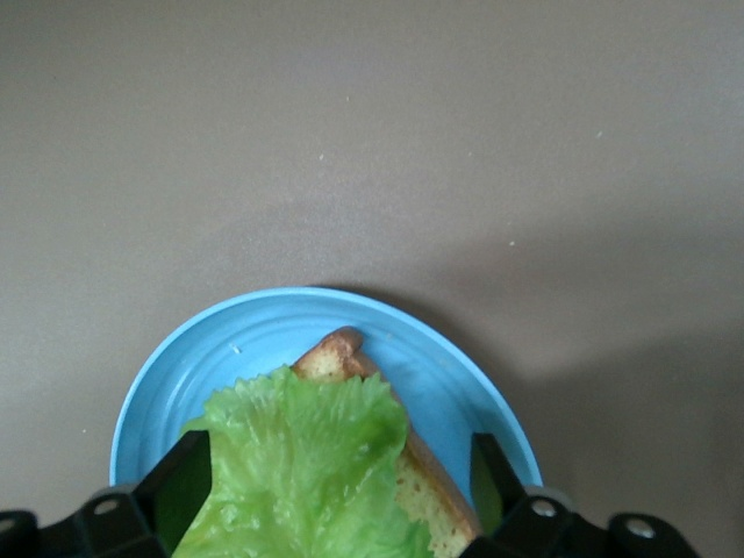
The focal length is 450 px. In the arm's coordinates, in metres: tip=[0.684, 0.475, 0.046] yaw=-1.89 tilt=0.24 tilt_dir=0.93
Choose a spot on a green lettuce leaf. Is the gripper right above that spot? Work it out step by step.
Green lettuce leaf: at (306, 450)
Where the gripper would land: (356, 428)
Error right in the picture ≈ -0.019 m
Error up in the picture ≈ -0.007 m
Picture right, in the arm's axes = (cos(yaw), sin(yaw)) = (cos(-1.89), sin(-1.89)) = (-0.314, -0.949)
Picture up, in the arm's axes = (-sin(yaw), cos(yaw)) = (0.949, -0.314)
Move = error right × picture right + error up × picture up = -0.019 × (-0.314, -0.949) + (-0.007) × (0.949, -0.314) = (-0.001, 0.020) m
New position = tip + move = (0.684, 0.475) + (-0.001, 0.020) = (0.683, 0.495) m
Distance to move = √((-0.001)² + 0.020²) = 0.02002 m
Lined up (within 0.02 m)? 0.02002 ≥ 0.02, so no
